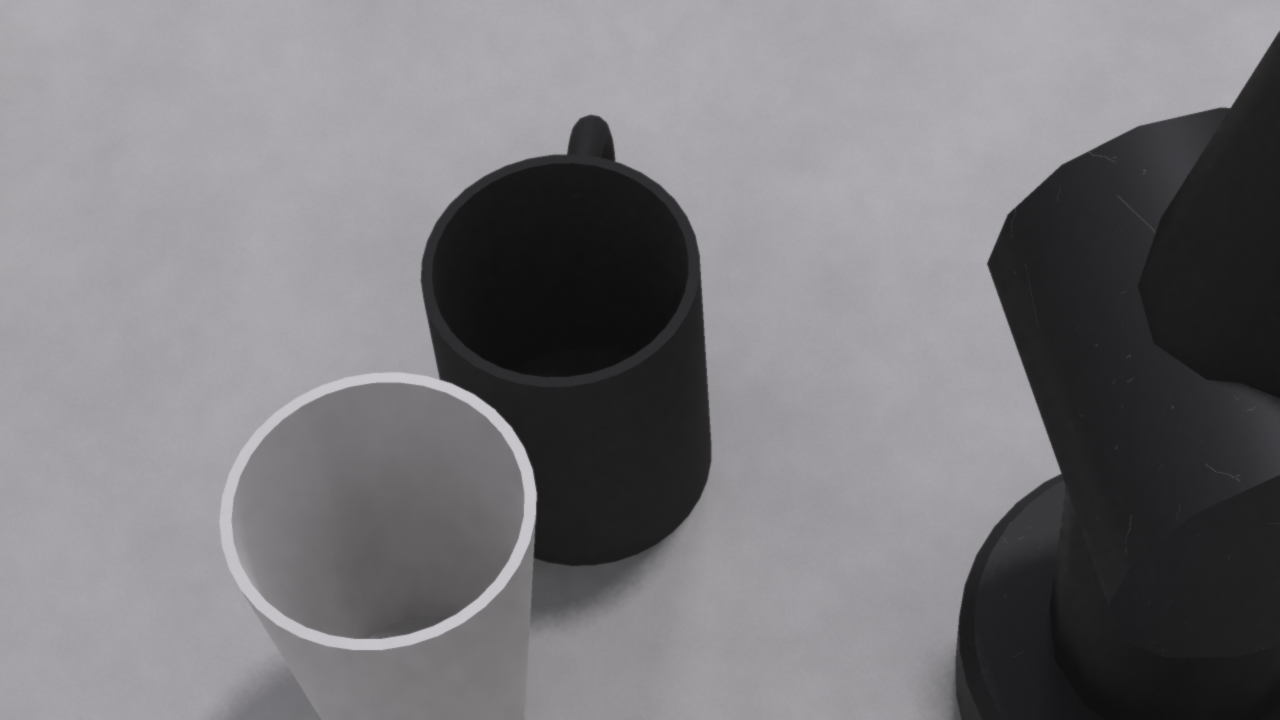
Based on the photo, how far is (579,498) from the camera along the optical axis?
84.5cm

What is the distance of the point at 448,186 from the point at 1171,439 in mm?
344

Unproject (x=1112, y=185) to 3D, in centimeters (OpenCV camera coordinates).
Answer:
(10.8, -4.0, 69.8)

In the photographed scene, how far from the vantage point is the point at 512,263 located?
866 mm

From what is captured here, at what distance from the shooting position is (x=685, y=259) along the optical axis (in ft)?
2.716

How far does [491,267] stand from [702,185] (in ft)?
0.360

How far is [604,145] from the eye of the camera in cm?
87.3

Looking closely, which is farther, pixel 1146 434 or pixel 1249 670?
pixel 1249 670

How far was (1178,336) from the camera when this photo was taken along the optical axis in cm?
67.0

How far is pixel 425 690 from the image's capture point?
0.772 metres

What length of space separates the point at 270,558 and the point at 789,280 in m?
0.208

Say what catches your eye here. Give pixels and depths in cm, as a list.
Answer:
- cup [389,548]: 84.0 cm

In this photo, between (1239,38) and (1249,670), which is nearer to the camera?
(1249,670)

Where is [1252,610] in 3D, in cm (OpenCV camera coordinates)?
(14.2, 5.8, 70.5)

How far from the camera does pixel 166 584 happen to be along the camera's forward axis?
88.2 centimetres

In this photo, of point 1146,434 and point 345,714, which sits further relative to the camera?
point 345,714

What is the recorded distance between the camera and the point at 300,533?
0.811 metres

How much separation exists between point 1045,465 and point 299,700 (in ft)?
0.741
